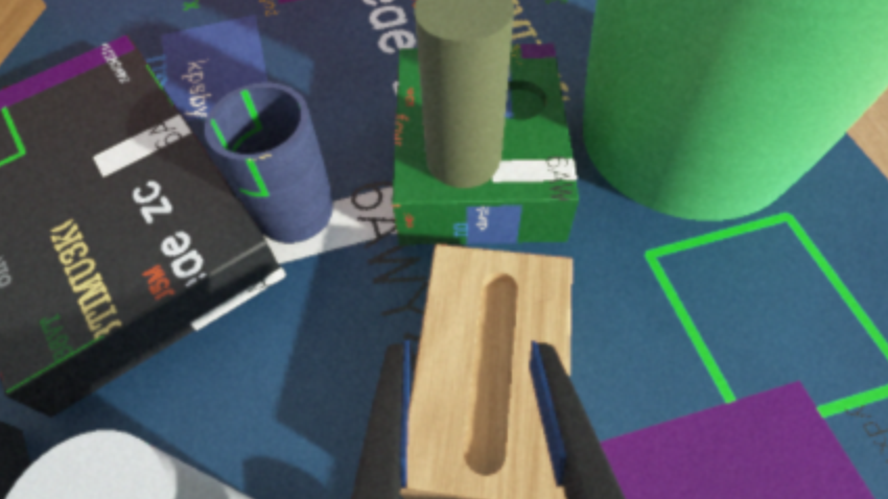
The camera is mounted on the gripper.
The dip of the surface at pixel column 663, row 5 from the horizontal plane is 89 deg.
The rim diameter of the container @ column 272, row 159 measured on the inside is 3 cm.
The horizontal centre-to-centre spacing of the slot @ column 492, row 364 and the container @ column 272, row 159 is 10 cm.
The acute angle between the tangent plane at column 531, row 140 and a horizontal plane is 0 deg.
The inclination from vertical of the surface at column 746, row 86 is 2 deg.
